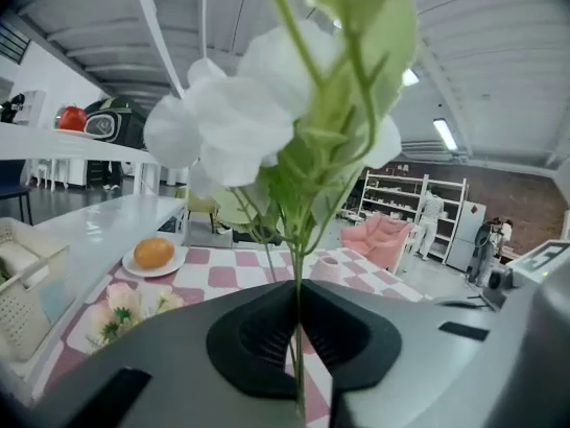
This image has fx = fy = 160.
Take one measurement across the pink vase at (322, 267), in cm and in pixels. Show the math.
Physical size: about 4.3 cm
Edge pixels: (313, 266), (339, 270)
Size in pixels = sqrt((339 - 313)^2 + (270 - 266)^2) = 26 px
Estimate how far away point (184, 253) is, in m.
0.366
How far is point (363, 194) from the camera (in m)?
4.945
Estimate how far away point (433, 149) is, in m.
3.212
